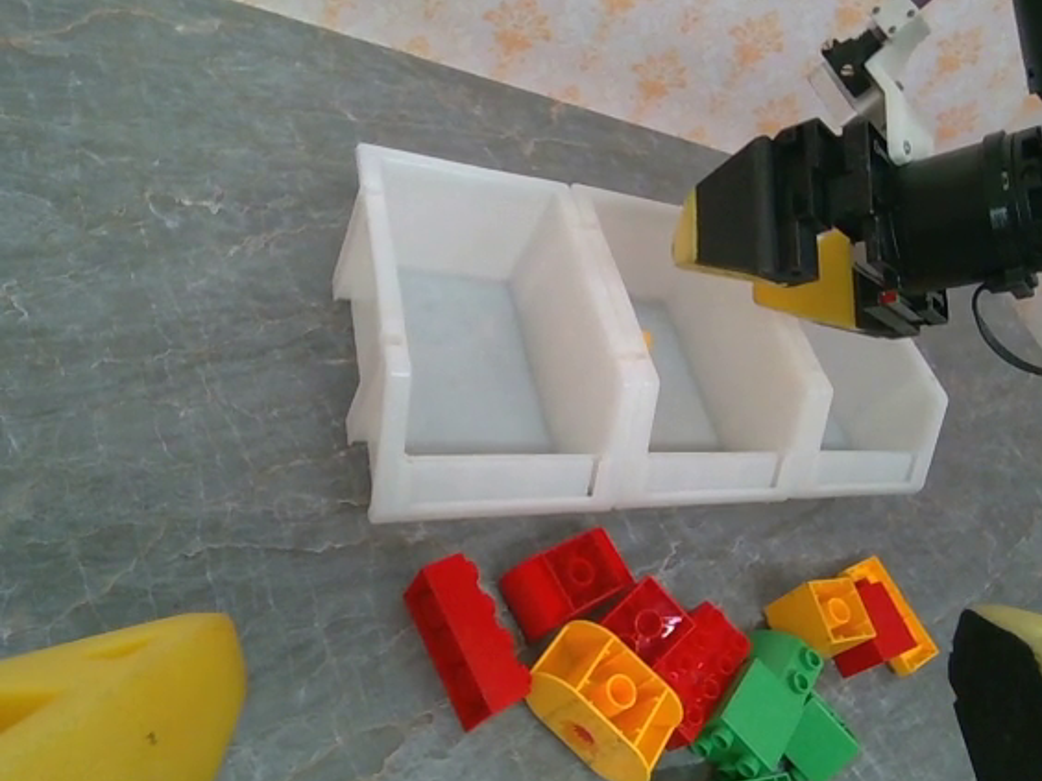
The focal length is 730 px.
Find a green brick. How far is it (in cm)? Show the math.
Location: (823, 744)
Opposite edges: (790, 764), (840, 720)
Apparent size = √((840 - 790)² + (764 - 720)²) = 67 px
True size ≈ 3.1 cm
Distance from the camera = focal length × true size / apparent size = 730 × 3.1 / 67 = 33.8 cm
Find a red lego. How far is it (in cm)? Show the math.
Location: (453, 612)
Opposite edges: (428, 565), (501, 710)
Apparent size = √((501 - 428)² + (710 - 565)²) = 162 px
True size ≈ 6.3 cm
Distance from the camera = focal length × true size / apparent size = 730 × 6.3 / 162 = 28.4 cm
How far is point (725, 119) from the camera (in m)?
0.721
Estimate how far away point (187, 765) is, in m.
0.085
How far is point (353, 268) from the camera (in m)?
0.374
